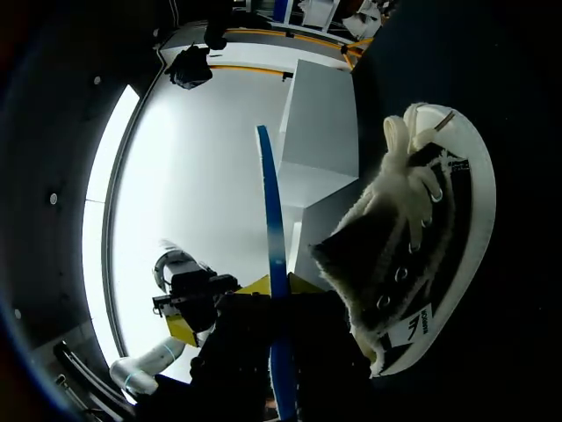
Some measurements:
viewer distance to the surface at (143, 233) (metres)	1.42
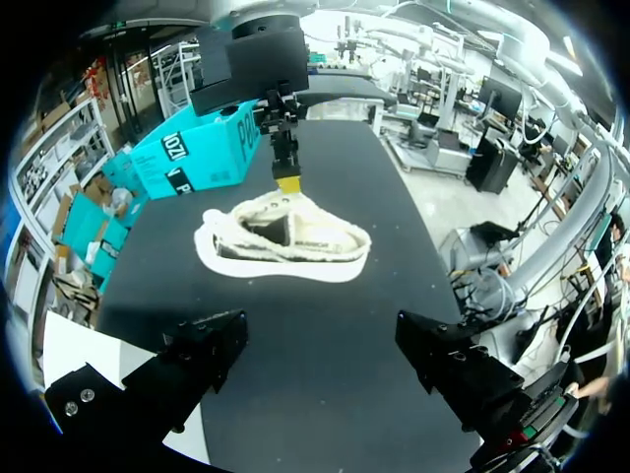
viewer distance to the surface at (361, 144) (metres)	0.57
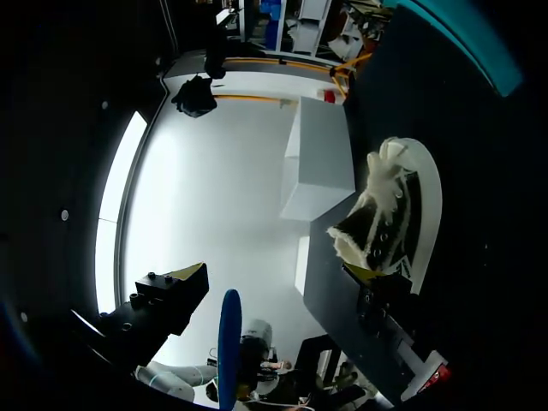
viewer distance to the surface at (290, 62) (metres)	1.53
